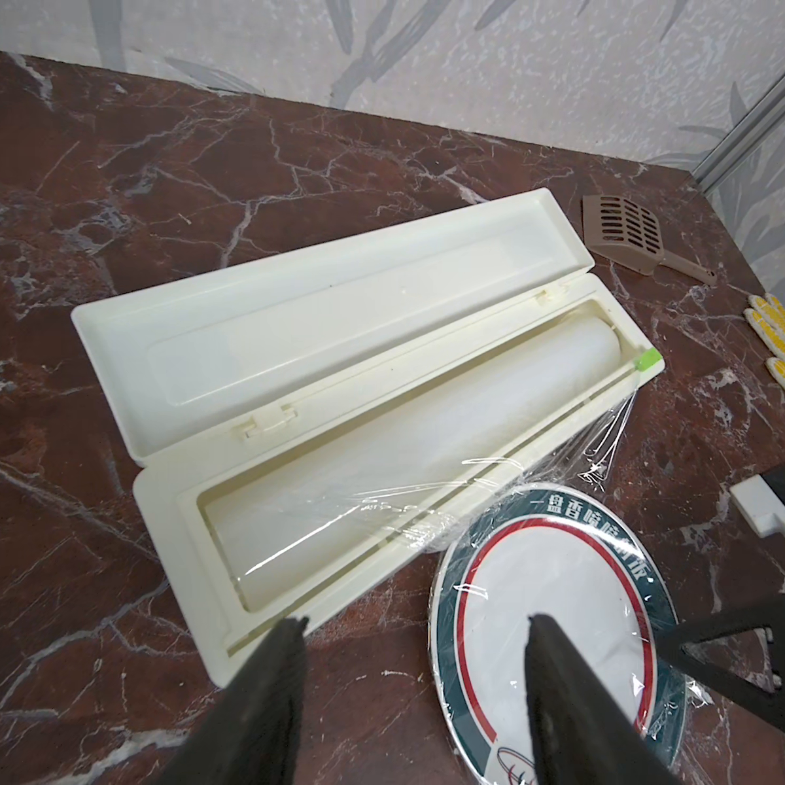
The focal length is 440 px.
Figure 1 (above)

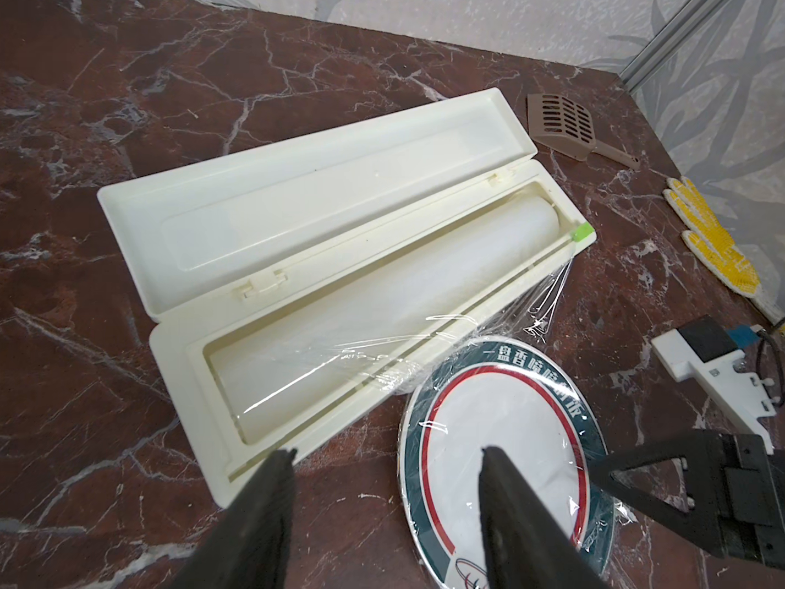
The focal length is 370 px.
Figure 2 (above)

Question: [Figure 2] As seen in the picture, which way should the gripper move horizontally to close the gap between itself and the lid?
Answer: Left

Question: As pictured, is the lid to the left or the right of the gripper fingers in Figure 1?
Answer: Left

